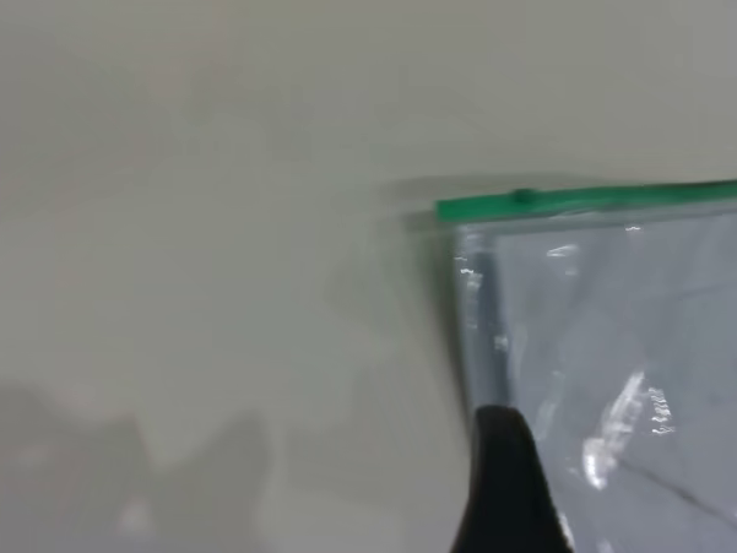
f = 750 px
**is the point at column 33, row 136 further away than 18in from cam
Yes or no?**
No

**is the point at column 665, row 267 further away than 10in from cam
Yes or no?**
Yes

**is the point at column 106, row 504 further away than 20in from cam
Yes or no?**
No

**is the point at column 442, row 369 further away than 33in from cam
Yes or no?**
No

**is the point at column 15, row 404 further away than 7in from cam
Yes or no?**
Yes

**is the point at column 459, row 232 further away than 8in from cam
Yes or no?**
Yes

